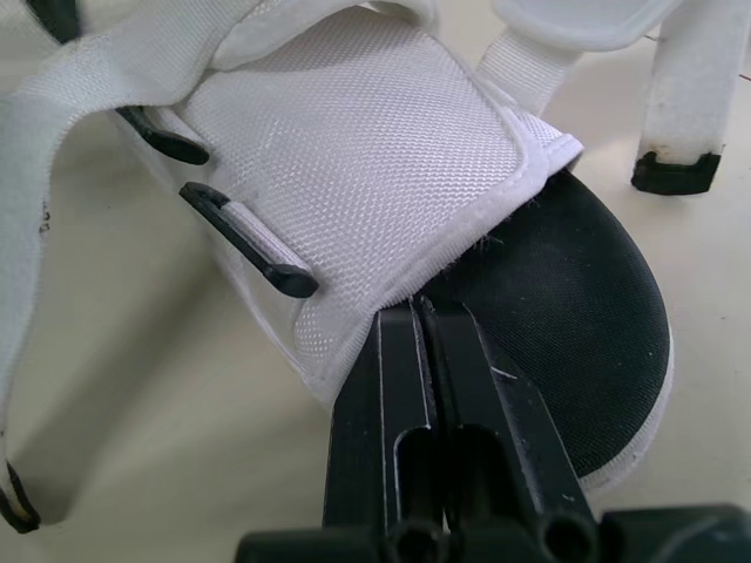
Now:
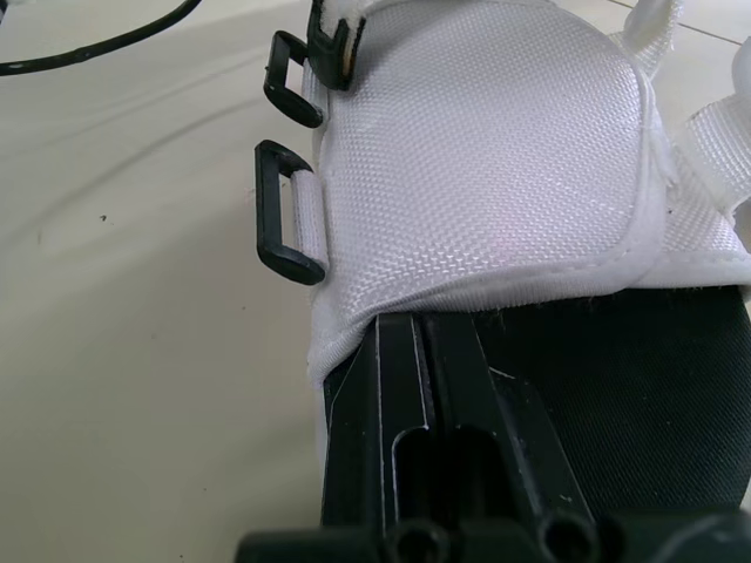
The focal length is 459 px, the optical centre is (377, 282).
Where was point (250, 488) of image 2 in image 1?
[115, 453]
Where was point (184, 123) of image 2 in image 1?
hidden
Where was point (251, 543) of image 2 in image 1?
on the gripper
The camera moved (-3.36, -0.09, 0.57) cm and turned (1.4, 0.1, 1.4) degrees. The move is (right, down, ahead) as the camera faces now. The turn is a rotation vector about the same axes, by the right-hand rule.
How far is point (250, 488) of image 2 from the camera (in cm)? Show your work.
Same point in image 1: (115, 453)
Lens distortion: small
Without the rotation = (115, 453) rotated by (-1.4, -0.1, -1.4) degrees = (116, 473)
Disparity in x = 116 - 250 = -134 px
Pixels from centre = 116 - 377 = -261 px
Depth = (focal length × move right - pixels from centre × move ahead) / disparity = (459 × (-3.36) - (-261) × 0.57) / (-134) = (-1542.24 - (-148.77)) / (-134) = -1393.47 / (-134) = 10.4 cm
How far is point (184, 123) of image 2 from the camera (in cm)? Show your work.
Same point in image 1: hidden, so can't triangulate
Depth ≈ 21.0 cm
